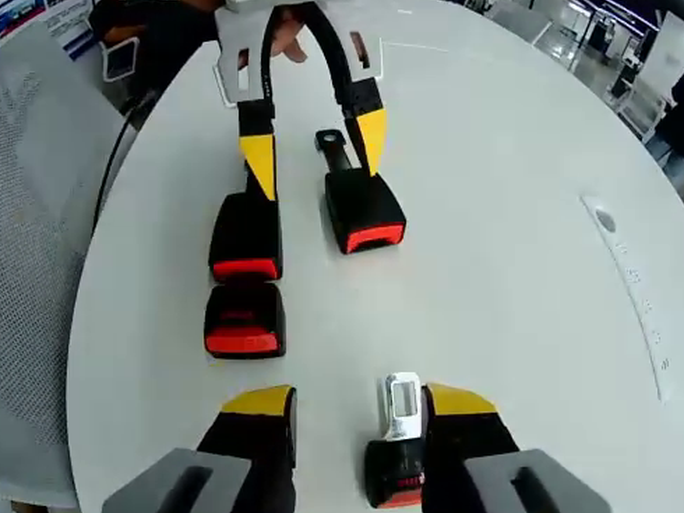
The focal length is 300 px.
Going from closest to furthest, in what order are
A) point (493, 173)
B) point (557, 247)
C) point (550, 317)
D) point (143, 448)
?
point (143, 448)
point (550, 317)
point (557, 247)
point (493, 173)

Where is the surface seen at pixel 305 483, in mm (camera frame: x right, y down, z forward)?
(-23, 138, 141)

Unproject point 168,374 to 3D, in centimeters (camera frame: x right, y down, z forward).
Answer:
(-12.1, 8.1, 16.8)

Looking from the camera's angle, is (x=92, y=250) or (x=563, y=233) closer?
(x=92, y=250)

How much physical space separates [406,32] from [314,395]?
80.0 cm

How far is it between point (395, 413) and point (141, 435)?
0.177 metres

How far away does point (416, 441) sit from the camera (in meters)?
0.141

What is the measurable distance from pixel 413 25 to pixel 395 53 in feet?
1.080

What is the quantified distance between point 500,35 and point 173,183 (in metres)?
1.239

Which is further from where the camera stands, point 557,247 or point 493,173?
point 493,173

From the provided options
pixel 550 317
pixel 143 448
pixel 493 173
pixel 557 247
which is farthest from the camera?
pixel 493 173

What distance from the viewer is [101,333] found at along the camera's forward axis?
17.5 cm

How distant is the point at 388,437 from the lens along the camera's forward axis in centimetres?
15.9

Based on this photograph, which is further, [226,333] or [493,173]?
[493,173]

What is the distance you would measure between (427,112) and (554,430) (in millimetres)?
391

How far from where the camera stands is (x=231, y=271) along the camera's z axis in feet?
0.616

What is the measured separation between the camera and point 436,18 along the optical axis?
77.3cm

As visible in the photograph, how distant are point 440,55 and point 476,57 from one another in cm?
12.6

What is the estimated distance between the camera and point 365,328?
0.199 m

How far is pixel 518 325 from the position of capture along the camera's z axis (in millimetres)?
205

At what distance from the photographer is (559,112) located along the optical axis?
1.521ft

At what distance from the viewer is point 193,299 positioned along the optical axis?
0.200m

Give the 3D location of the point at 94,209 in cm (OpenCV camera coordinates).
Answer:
(-28.3, -5.6, 24.8)
